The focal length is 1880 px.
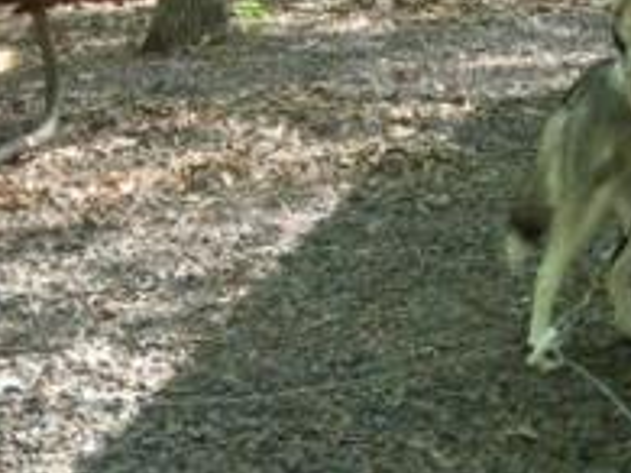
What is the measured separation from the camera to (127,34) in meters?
11.7

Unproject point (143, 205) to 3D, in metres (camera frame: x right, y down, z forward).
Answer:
(-0.71, -0.13, 8.01)

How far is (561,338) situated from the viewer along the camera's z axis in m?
5.98

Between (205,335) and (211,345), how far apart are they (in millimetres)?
109

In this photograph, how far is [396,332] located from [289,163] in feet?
7.59

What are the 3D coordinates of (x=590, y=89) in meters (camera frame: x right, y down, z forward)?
(0.83, -0.45, 5.69)

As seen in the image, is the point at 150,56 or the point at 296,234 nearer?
the point at 296,234

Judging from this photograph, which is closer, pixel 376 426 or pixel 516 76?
pixel 376 426

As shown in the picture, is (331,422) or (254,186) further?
(254,186)

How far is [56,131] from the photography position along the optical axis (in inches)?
361

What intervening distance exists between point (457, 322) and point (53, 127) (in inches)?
132

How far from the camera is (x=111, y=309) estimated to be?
670 cm

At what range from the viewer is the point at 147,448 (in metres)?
5.39

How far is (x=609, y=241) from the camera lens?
710 centimetres

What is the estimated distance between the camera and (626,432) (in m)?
5.35

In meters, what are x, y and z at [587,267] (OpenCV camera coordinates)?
(1.01, 0.11, 6.97)

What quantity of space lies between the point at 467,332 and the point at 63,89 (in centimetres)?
439

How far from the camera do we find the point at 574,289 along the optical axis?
671cm

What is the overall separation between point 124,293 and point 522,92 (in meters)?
3.36

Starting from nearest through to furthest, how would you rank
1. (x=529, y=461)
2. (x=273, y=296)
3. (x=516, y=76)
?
(x=529, y=461), (x=273, y=296), (x=516, y=76)

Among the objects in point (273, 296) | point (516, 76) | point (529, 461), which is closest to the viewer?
point (529, 461)

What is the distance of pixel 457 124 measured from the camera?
903 cm

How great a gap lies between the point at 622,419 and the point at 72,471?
157 centimetres
